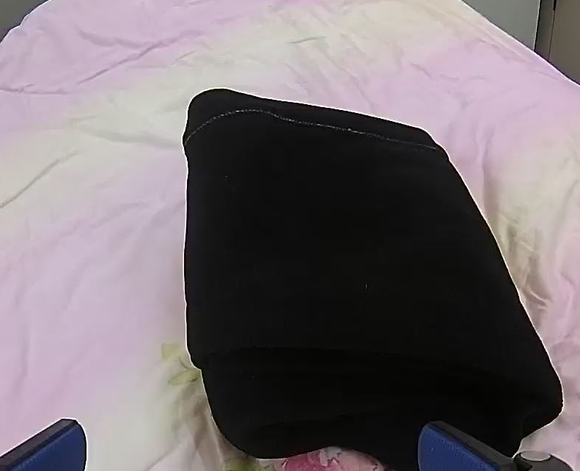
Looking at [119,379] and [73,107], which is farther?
[73,107]

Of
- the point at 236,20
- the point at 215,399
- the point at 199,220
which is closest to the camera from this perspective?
the point at 215,399

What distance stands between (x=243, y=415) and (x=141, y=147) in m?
0.374

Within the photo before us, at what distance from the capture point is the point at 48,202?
53.8cm

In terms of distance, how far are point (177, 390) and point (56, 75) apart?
0.589m

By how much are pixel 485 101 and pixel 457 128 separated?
3.08 inches

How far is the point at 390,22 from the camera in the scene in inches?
31.23

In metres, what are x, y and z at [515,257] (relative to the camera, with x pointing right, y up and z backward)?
(0.193, -0.015, -0.442)

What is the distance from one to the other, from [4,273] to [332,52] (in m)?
0.504

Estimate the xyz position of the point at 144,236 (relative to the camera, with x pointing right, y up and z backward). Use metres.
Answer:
(-0.130, 0.000, -0.482)

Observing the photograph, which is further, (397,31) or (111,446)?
(397,31)

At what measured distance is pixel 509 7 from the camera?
58.31 inches

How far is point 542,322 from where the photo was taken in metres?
0.389

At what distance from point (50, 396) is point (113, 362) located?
5.5cm

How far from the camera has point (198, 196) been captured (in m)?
0.399

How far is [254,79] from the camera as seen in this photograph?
669mm

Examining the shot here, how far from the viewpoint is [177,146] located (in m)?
0.588

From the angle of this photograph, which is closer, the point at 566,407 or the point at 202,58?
the point at 566,407

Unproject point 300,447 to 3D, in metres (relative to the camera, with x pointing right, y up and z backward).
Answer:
(0.008, -0.123, -0.304)

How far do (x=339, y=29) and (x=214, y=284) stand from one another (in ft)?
1.803

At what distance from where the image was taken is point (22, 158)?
1.989 ft

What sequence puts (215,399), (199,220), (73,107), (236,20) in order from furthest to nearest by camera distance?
(236,20), (73,107), (199,220), (215,399)

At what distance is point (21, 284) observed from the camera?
1.482 feet
